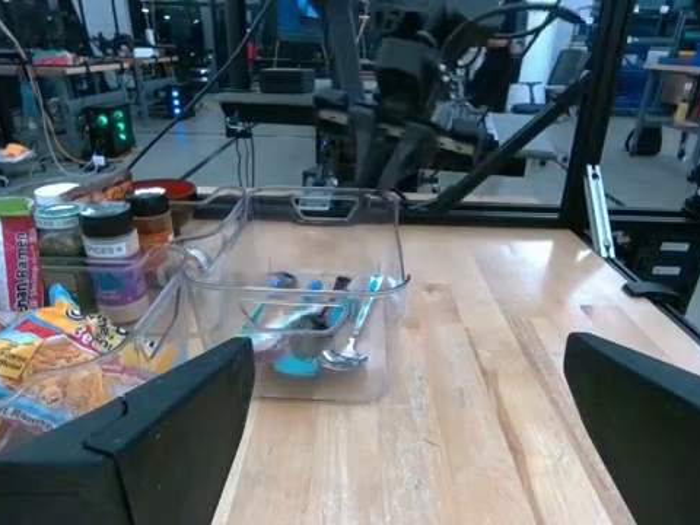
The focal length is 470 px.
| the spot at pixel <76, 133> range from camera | 423.6cm |
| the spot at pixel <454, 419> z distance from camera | 36.3cm |
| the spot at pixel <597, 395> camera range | 9.2cm |
